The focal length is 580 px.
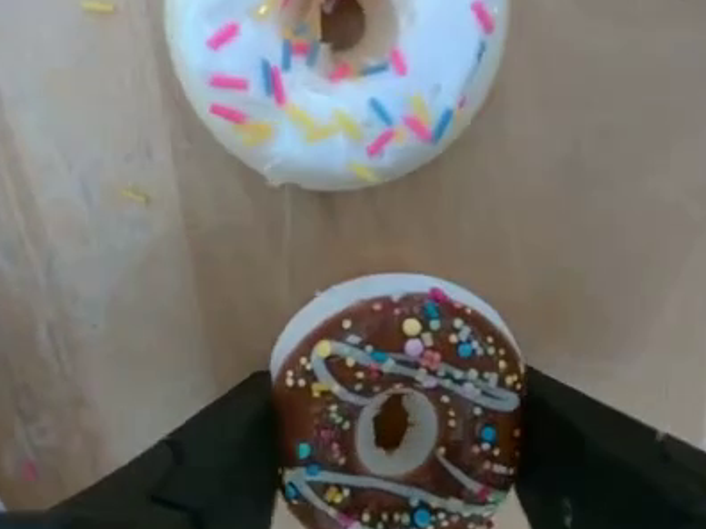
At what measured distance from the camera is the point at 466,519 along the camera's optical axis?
0.09m

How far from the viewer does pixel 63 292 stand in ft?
0.32

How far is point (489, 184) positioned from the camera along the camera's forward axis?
0.10 m

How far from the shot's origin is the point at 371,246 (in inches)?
3.96

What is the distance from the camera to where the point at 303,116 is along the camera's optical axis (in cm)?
7.6

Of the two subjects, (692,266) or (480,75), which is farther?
(692,266)

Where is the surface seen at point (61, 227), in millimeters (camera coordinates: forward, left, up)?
(95, 49, 6)

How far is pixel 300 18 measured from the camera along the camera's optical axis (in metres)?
0.07

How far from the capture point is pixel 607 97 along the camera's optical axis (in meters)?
0.10

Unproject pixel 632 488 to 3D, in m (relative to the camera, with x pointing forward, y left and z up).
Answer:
(0.065, -0.031, -0.025)

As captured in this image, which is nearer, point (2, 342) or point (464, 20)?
point (464, 20)

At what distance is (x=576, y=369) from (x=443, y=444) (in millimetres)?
37

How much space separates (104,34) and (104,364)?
0.06 metres

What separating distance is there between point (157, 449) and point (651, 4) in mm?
101

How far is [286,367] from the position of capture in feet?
0.28

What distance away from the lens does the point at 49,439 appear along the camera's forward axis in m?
0.10

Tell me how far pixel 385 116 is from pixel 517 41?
35mm

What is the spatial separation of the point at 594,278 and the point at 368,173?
0.05 m

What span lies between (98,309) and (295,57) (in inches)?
2.21

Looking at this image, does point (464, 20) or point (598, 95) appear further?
point (598, 95)

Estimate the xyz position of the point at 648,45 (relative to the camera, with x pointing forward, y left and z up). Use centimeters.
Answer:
(9.7, -4.8, 3.6)
